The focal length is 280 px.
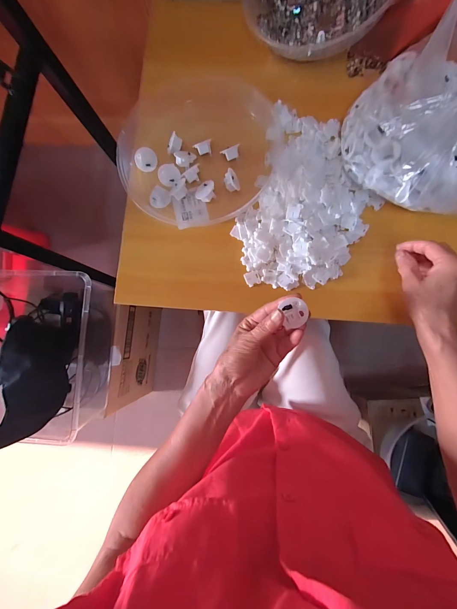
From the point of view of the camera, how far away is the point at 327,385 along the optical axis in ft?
1.464

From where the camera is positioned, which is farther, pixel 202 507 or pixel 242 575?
pixel 202 507

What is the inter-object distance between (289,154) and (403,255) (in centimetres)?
21.4

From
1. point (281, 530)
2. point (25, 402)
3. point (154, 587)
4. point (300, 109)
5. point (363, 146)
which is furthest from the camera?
point (300, 109)

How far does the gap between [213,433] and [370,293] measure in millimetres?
284

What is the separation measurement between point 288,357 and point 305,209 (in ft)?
0.742

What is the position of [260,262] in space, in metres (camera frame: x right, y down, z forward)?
(0.046, -0.060, 0.405)

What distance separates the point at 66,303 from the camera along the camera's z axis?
61.7 centimetres

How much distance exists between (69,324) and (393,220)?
0.645 metres

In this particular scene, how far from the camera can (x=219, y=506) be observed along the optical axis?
0.758 ft

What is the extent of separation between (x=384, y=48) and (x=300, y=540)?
0.621 m

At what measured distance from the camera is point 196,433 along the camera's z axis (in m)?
0.313

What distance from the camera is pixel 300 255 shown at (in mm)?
391

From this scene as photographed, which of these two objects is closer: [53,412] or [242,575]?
[242,575]

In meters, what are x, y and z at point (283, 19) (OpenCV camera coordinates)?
(0.086, -0.444, 0.440)

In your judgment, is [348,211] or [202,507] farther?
[348,211]

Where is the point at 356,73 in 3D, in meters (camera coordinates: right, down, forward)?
(0.199, -0.359, 0.440)

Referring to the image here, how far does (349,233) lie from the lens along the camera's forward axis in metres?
0.398

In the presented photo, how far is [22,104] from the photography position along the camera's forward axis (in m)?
0.493

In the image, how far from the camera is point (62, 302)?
0.617m

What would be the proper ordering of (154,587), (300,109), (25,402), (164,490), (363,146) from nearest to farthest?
1. (154,587)
2. (164,490)
3. (363,146)
4. (25,402)
5. (300,109)

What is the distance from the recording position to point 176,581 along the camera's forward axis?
7.22 inches

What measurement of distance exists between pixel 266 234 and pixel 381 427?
0.573 metres
